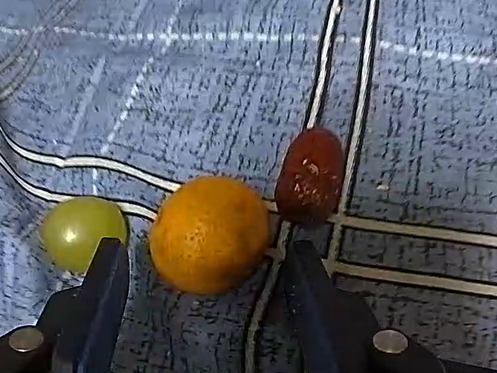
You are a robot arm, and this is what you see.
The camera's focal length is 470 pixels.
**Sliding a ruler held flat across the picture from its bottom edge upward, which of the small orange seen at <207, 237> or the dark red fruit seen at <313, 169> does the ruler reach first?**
The small orange.

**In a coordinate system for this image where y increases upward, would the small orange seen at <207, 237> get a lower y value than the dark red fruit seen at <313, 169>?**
Yes.

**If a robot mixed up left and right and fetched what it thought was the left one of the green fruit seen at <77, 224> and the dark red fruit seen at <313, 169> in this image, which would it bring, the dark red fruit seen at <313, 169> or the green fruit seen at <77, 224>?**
The dark red fruit.

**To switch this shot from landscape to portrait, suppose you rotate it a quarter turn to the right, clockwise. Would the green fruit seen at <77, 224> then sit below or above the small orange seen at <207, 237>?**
Above.

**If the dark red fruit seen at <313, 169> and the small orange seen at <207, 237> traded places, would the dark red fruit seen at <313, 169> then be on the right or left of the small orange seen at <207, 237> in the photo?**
Left.

